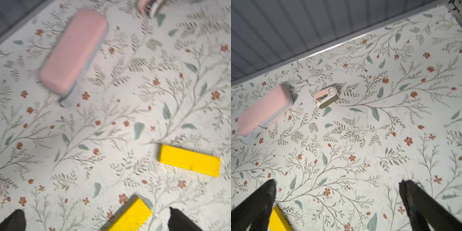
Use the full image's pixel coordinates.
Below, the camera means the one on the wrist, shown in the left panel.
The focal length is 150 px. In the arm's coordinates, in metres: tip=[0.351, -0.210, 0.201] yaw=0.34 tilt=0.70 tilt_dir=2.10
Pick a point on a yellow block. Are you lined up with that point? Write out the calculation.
Yellow block: at (127, 224)
Where the gripper would land, going straight down: (111, 184)
Gap right in the picture ≈ 0.026 m
Gap up in the picture ≈ -0.057 m
Picture right, in the arm's axes = (cos(yaw), sin(yaw)) = (cos(0.34), sin(0.34)) = (0.943, 0.333)
Picture up, in the arm's axes = (-sin(yaw), cos(yaw)) = (-0.333, 0.943)
Move = gap right × picture right + gap up × picture up = 0.026 × (0.943, 0.333) + (-0.057) × (-0.333, 0.943) = (0.043, -0.045) m
New position = tip + move = (0.351, -0.210) + (0.043, -0.045) = (0.394, -0.255) m
Length of the move = √(0.043² + (-0.045)²) = 0.062 m
Lined up (within 0.02 m)? 0.062 ≥ 0.02, so no
